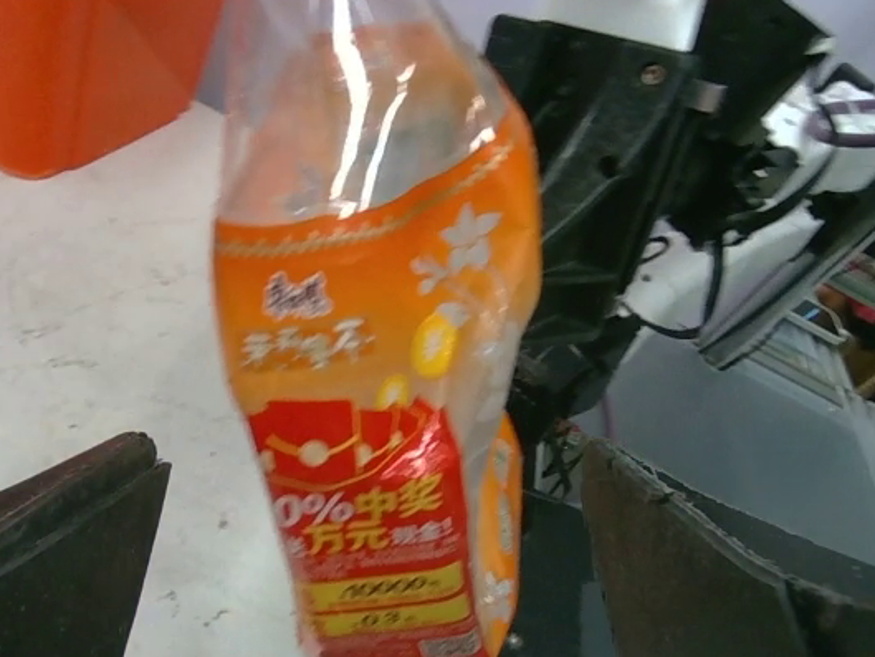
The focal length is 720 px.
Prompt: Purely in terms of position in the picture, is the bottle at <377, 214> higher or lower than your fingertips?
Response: higher

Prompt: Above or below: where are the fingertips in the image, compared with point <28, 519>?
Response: above

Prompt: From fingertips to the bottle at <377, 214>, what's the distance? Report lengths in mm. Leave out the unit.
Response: 55

